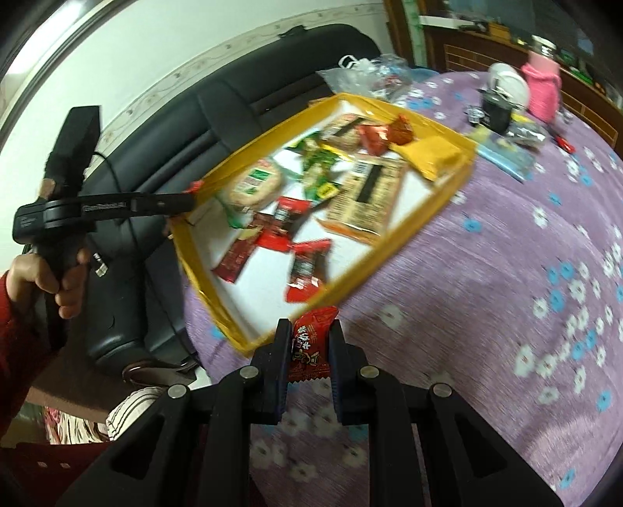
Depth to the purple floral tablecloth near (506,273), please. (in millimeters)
Roughly 162 millimetres from the viewpoint.

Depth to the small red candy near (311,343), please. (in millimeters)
Roughly 107 millimetres from the viewpoint.

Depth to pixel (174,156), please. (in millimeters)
Roughly 841 millimetres from the viewpoint.

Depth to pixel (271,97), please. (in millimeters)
Roughly 870 millimetres from the viewpoint.

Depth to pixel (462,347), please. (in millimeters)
Roughly 150 millimetres from the viewpoint.

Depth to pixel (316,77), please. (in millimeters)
Roughly 886 millimetres from the viewpoint.

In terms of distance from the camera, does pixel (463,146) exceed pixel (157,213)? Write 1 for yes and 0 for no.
1

